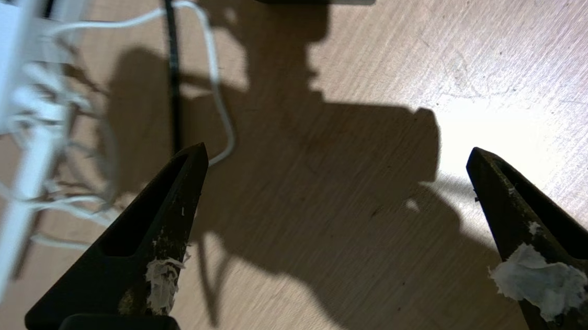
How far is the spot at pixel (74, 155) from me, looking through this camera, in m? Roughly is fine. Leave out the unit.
0.24
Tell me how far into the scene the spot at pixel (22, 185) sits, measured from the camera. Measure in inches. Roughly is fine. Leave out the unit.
10
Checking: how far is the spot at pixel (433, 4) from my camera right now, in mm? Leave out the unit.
164
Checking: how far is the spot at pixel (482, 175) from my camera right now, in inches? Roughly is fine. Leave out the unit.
4
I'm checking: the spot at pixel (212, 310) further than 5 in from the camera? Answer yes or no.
yes
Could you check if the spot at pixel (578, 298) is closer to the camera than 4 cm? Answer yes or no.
no
